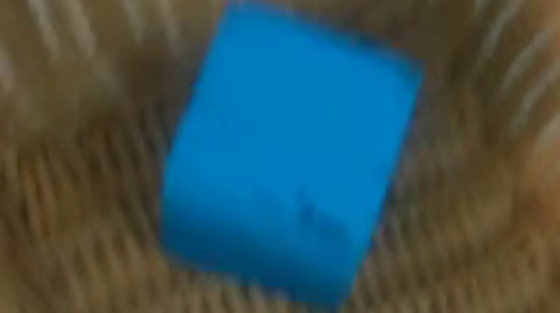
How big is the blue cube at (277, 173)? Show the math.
Physical size ≈ 7.0 cm
Opposite edges: (241, 280), (327, 29)
Apparent size = √((327 - 241)² + (280 - 29)²) = 265 px
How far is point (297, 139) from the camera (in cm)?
27.1
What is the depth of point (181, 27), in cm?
31.8
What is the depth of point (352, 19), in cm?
34.4
